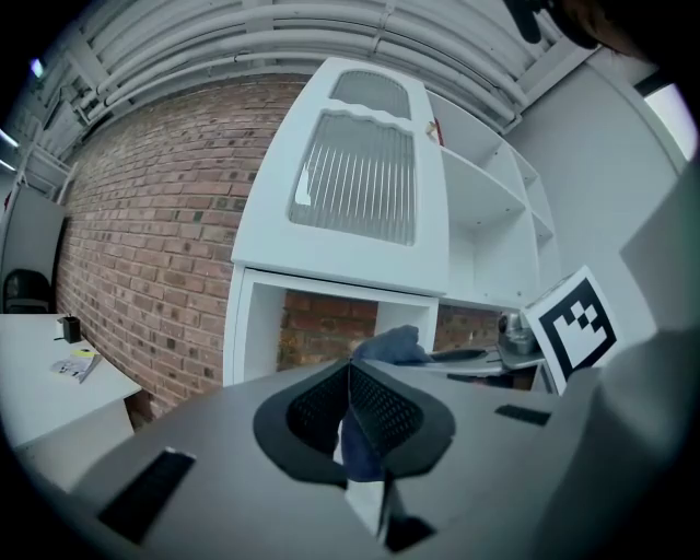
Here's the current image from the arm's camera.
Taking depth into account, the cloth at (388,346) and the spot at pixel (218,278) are 55 centimeters apart.
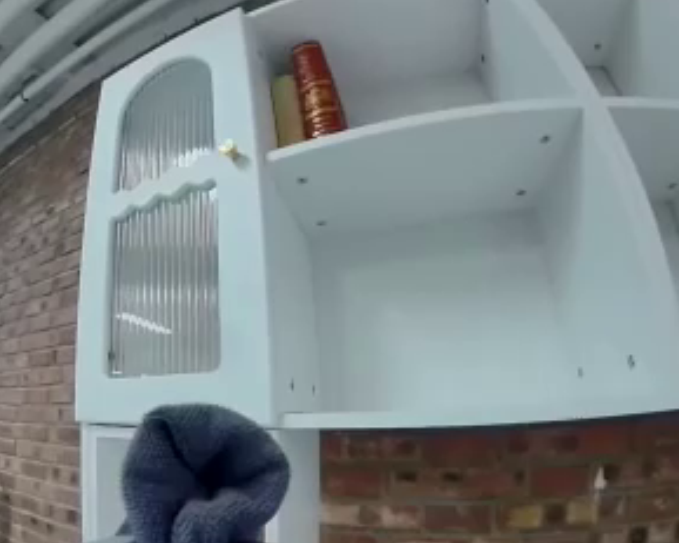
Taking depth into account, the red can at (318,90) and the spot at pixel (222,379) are 46 centimeters apart.
